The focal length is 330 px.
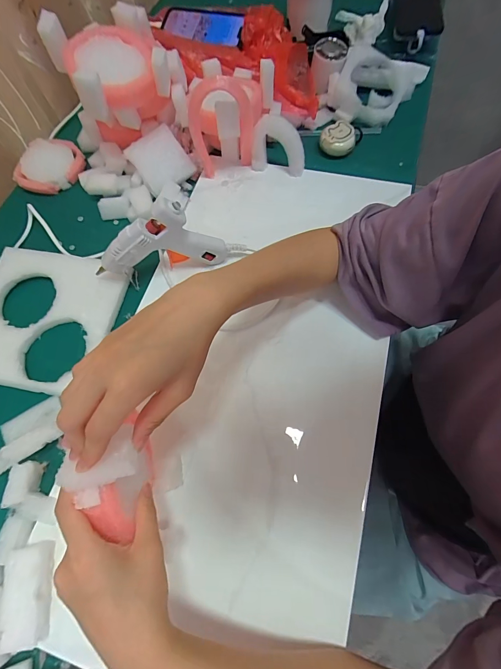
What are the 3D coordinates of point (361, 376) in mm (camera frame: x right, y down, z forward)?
(118, 44, 348)

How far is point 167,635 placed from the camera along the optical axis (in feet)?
0.666

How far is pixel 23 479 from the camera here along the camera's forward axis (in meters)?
0.318

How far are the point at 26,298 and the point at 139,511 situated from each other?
1.052 feet

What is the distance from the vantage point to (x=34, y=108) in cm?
60.4

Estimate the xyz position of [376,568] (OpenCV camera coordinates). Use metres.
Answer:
(0.169, 0.315, 0.439)

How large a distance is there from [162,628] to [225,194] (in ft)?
1.544

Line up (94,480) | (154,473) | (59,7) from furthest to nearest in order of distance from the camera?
(59,7), (154,473), (94,480)

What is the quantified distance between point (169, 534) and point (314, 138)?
1.855 ft

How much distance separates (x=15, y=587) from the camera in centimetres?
28.1

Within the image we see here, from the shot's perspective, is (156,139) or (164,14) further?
(164,14)

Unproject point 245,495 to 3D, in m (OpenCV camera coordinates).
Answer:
(-0.005, 0.155, 0.314)

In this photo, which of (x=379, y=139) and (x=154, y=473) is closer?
(x=154, y=473)

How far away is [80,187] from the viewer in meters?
0.494

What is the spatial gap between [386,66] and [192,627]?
2.488 feet

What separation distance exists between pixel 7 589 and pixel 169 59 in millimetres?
577

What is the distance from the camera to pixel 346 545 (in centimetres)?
29.4

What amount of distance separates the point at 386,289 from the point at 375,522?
33.4 centimetres

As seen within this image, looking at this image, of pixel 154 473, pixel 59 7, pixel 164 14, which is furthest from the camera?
pixel 59 7

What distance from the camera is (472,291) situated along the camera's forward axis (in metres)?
0.305

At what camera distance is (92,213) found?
0.483 meters

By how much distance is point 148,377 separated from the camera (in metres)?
0.187
